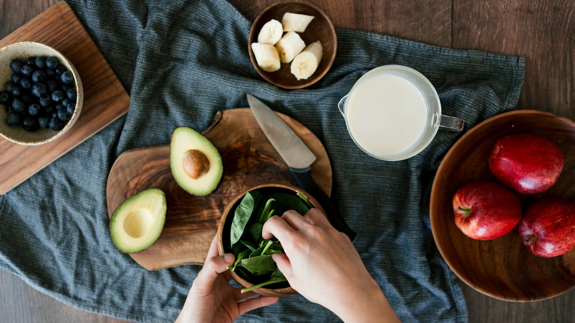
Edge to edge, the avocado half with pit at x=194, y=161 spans 6 centimeters.
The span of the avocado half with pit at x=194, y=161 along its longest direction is 9 centimeters.
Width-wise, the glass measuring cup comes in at 11 centimeters.
